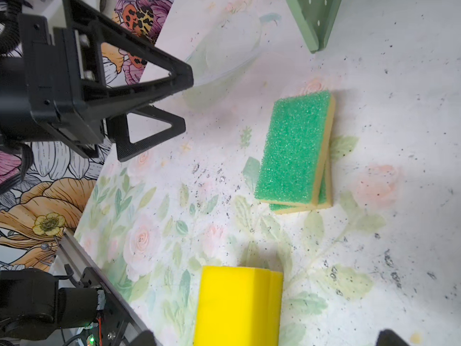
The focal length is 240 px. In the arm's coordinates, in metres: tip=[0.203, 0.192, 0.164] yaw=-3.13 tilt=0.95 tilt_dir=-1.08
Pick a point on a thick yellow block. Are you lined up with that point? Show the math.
Thick yellow block: at (241, 293)
Where the gripper would land if lowered straight down: (355, 317)
Offset right in the picture ~ -0.089 m
Offset up in the picture ~ 0.020 m
Picture right, in the arm's axes = (cos(yaw), sin(yaw)) = (cos(-3.13), sin(-3.13)) = (-1.000, -0.012)
Picture up, in the arm's axes = (-sin(yaw), cos(yaw)) = (0.012, -1.000)
Move = offset right * picture right + offset up * picture up = -0.089 * (-1.000, -0.012) + 0.020 * (0.012, -1.000) = (0.089, -0.019) m
Target = tip + move = (0.203, 0.192) + (0.089, -0.019) = (0.292, 0.173) m
Distance to move = sqrt(0.089**2 + (-0.019)**2) = 0.091 m
Lined up (within 0.02 m)? 0.091 >= 0.02, so no
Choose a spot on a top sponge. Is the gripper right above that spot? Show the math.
Top sponge: at (297, 140)
Where the gripper would land if lowered straight down: (355, 317)
Offset right in the picture ~ -0.030 m
Offset up in the picture ~ 0.164 m
Picture right, in the arm's axes = (cos(yaw), sin(yaw)) = (cos(-3.13), sin(-3.13)) = (-1.000, -0.012)
Picture up, in the arm's axes = (-sin(yaw), cos(yaw)) = (0.012, -1.000)
Move = offset right * picture right + offset up * picture up = -0.030 * (-1.000, -0.012) + 0.164 * (0.012, -1.000) = (0.032, -0.164) m
Target = tip + move = (0.203, 0.192) + (0.032, -0.164) = (0.235, 0.028) m
Distance to move = sqrt(0.032**2 + (-0.164)**2) = 0.167 m
Lined up (within 0.02 m)? 0.167 >= 0.02, so no
